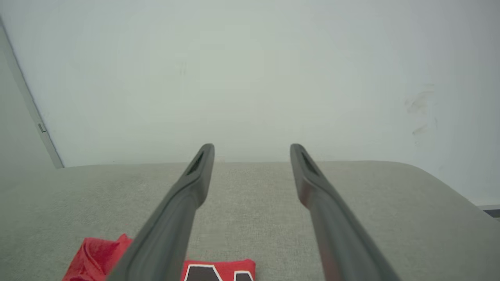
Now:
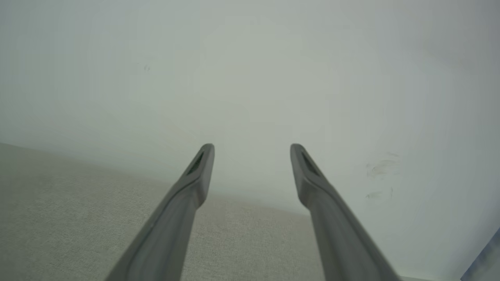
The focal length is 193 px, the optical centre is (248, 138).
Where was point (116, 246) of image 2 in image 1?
[211, 203]
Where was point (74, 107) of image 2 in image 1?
[132, 123]
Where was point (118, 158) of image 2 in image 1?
[177, 156]
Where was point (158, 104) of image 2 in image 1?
[198, 99]
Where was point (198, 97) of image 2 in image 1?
[230, 84]
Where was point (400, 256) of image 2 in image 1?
[462, 185]
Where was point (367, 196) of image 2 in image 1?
[412, 133]
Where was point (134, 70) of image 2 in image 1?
[172, 77]
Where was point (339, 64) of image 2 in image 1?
[352, 12]
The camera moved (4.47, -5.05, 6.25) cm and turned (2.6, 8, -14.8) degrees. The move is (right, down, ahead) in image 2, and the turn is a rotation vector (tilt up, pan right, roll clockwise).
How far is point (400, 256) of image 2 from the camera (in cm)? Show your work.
Same point in image 1: (462, 185)
Lens distortion: too large to triangulate
Depth by eye ≈ 66.8 cm
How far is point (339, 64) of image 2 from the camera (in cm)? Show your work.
Same point in image 1: (352, 12)
Lens distortion: small
With the camera's turn undone = (352, 12) rotated by (-2.6, -8, 14.8) degrees = (342, 57)
Shift in y = 57 - 64 = -7 px, too small to triangulate
Depth by eye ≈ 50.8 cm
